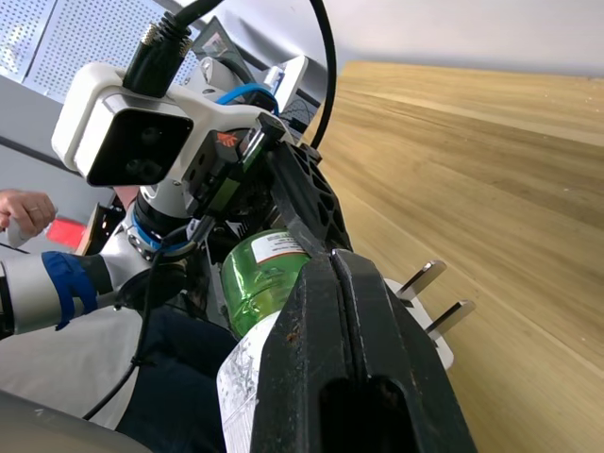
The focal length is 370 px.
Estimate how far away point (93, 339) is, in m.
0.682
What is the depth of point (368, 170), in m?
0.489
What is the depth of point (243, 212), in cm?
18.8
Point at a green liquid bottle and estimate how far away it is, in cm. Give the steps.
Pixel: (260, 269)
Opposite edges: (226, 300), (300, 247)
Apparent size = sqrt((300 - 226)^2 + (300 - 247)^2) = 91 px
True size: about 3.6 cm
Distance = focal length * true size / apparent size = 370 * 3.6 / 91 = 14.6 cm
